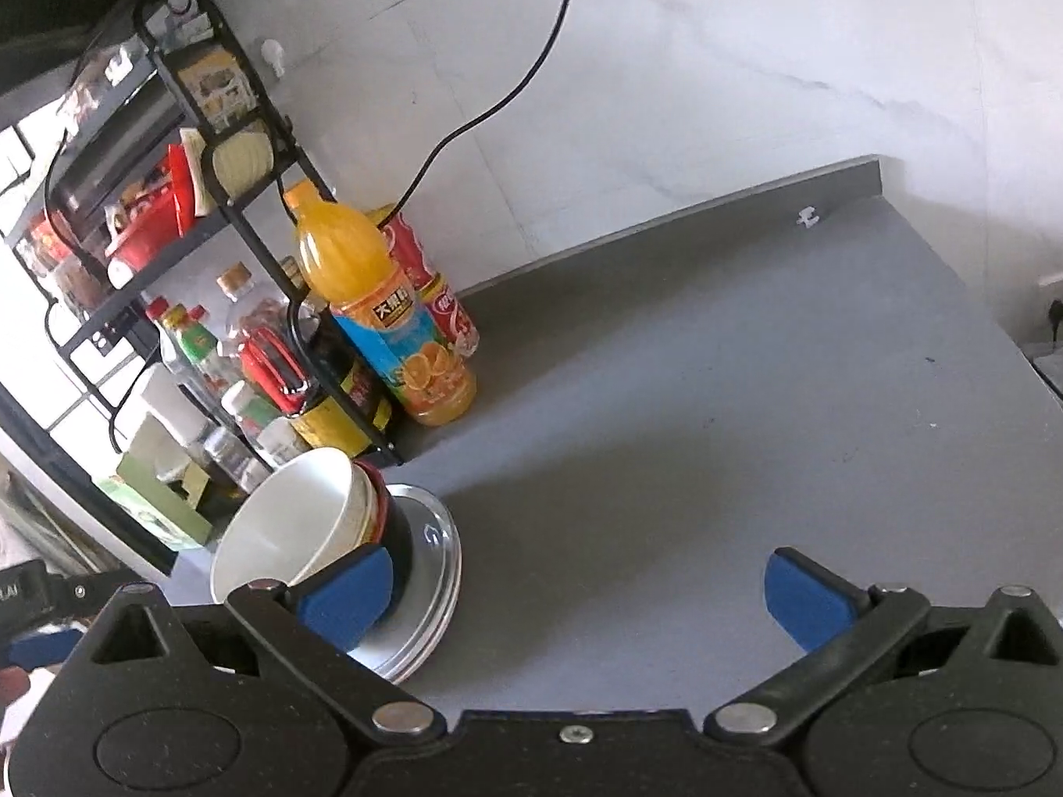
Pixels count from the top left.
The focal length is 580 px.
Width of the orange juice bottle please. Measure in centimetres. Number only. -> 7.9
